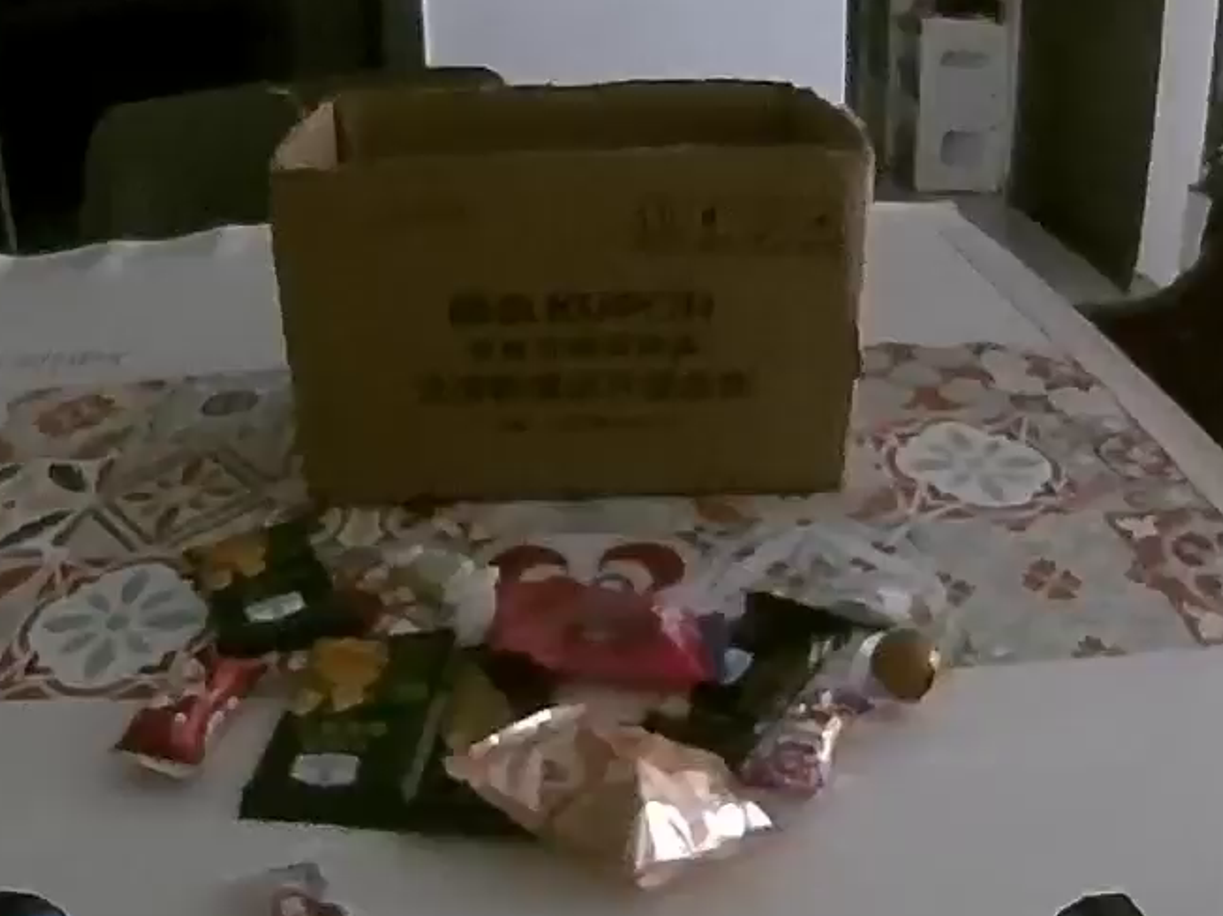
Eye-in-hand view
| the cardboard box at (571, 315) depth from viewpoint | 44.4 cm. |
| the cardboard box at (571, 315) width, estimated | 22.9 cm. |
